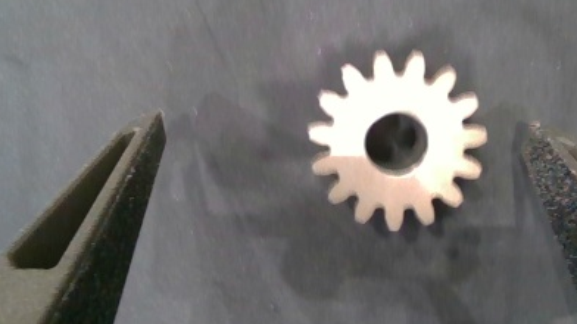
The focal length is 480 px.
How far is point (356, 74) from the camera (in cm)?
11.6
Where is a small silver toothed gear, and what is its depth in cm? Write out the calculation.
Position in the image: (401, 186)
Opposite edges: (314, 141), (485, 141)
Apparent span = 485 − 314 = 171 px
True span ≈ 4.1 cm
Distance from the camera = focal length × true span / apparent span = 480 × 4.1 / 171 = 11.5 cm
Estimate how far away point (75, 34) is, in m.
0.144
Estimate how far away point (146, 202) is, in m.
0.111
